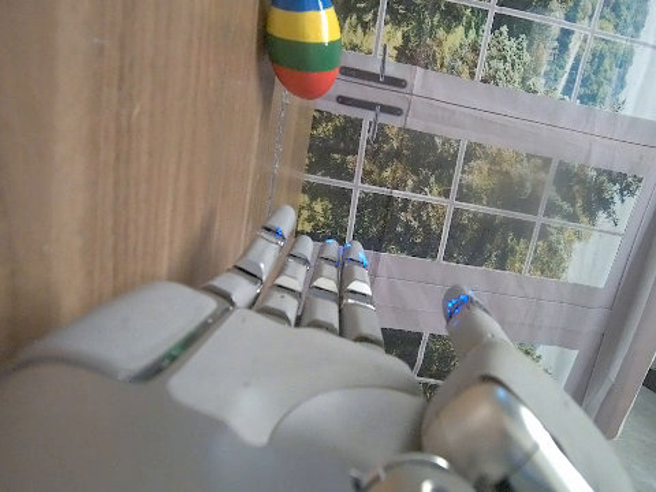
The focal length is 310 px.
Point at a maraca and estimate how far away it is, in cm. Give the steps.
Position in the image: (304, 49)
Edges: (268, 49), (340, 49)
Size in the image = 340 - 268 = 72 px
Actual size ≈ 5.3 cm
Distance from the camera = focal length · actual size / size in the image = 310 · 5.3 / 72 = 22.8 cm
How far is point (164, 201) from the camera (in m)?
0.136
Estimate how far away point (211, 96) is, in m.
0.161
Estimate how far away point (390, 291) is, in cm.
65.3
